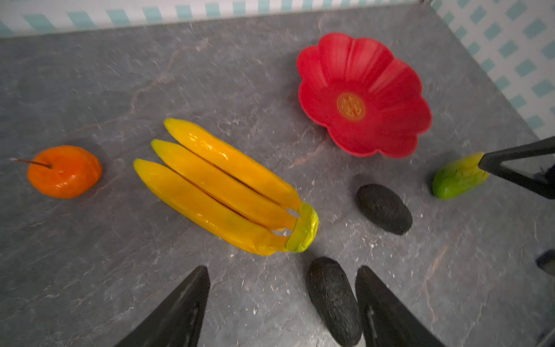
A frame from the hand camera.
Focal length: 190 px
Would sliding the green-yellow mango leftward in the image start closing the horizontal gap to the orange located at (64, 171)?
Yes.
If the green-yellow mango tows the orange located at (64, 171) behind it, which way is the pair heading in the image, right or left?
Right.
